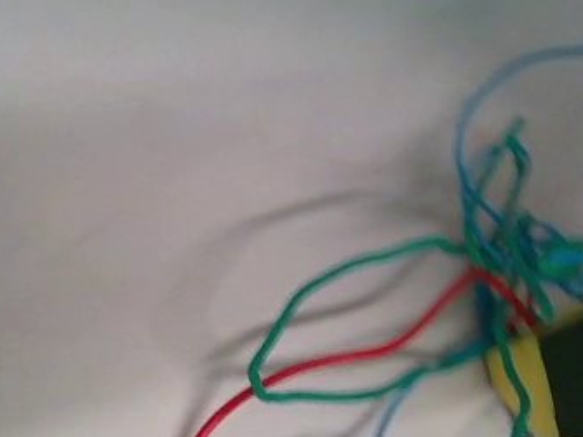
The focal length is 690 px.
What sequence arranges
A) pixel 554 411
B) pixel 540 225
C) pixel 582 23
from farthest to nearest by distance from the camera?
pixel 582 23 > pixel 540 225 > pixel 554 411

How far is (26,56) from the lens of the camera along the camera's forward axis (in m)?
0.197

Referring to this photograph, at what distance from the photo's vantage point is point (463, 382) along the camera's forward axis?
0.789ft

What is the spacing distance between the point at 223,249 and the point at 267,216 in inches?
0.77

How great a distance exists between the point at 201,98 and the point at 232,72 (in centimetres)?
1.6

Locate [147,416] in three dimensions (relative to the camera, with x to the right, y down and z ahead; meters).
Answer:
(-0.040, 0.055, 0.188)

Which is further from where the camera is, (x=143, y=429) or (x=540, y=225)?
(x=540, y=225)

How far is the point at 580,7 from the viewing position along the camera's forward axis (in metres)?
0.326

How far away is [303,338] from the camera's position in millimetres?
216

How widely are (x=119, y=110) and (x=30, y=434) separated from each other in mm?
97

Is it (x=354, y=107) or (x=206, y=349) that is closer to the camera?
(x=206, y=349)

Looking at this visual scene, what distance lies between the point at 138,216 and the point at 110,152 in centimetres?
2.1

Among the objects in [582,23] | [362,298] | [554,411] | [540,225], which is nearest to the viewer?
[554,411]

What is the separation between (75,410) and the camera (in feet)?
0.588

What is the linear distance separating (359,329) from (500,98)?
12.1cm

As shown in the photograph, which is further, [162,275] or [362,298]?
[362,298]

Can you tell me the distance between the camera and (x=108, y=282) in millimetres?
192

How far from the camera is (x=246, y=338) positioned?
20.7cm

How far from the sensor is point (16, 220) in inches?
7.26

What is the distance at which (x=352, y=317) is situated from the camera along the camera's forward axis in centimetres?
22.6

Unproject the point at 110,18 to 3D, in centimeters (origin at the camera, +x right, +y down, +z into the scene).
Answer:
(-5.8, -6.3, 21.3)

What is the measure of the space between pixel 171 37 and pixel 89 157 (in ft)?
0.168

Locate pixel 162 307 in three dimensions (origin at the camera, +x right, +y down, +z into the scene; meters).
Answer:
(-0.038, 0.026, 0.198)
